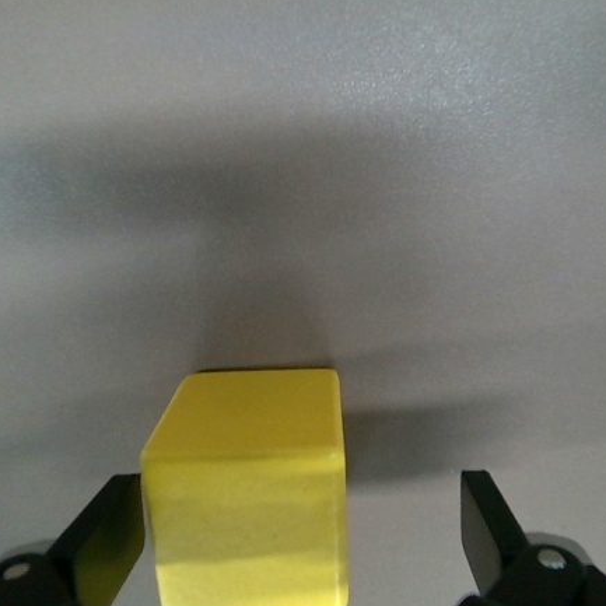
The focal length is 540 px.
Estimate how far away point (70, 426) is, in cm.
17.5
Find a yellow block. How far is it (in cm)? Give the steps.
Location: (242, 456)
Endpoints: (146, 496), (345, 491)
Span in pixels = sqrt((345 - 146)^2 + (496 - 491)^2) = 199 px
Physical span: about 4.7 cm
Distance from the camera = focal length * physical span / span in pixels = 540 * 4.7 / 199 = 12.8 cm
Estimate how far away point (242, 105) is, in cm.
15.1
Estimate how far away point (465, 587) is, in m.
0.20
